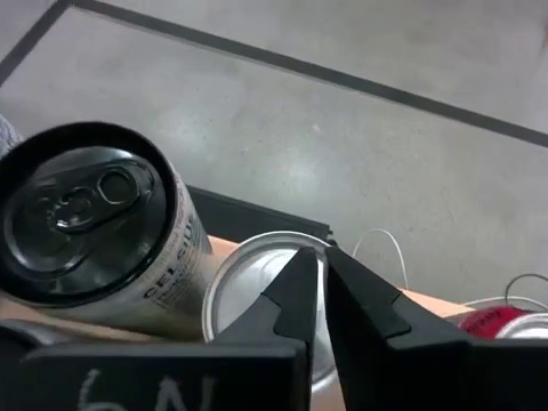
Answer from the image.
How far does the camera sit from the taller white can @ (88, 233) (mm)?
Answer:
Roughly 102 mm from the viewpoint.
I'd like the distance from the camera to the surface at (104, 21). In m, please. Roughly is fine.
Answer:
1.62 m from the camera.
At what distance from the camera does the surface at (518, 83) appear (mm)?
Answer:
The depth is 1615 mm.
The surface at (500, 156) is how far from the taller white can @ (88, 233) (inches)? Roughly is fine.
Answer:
I get 66 in.
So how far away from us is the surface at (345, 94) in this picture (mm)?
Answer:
1541 mm from the camera.
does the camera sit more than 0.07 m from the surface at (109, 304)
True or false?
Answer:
True.
